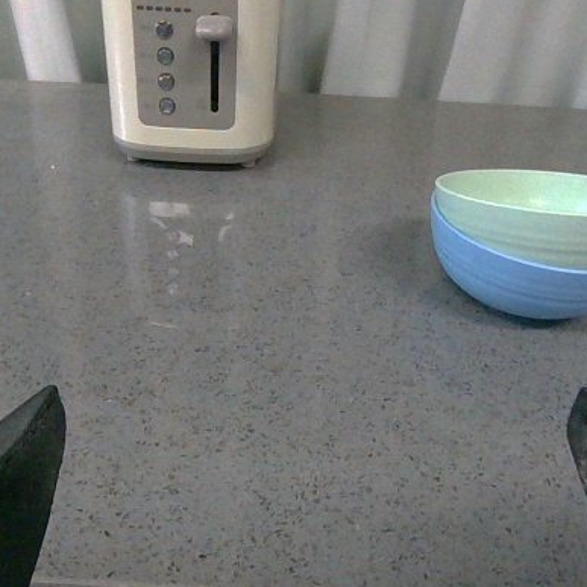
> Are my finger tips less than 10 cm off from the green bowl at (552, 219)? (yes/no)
no
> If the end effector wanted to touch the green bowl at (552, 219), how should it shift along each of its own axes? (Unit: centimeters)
14.6 cm to the right, 5.8 cm down, 20.9 cm forward
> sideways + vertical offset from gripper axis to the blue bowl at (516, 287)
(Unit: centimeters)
13.9 cm to the right, 10.4 cm down
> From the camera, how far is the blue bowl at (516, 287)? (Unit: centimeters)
34.1 cm
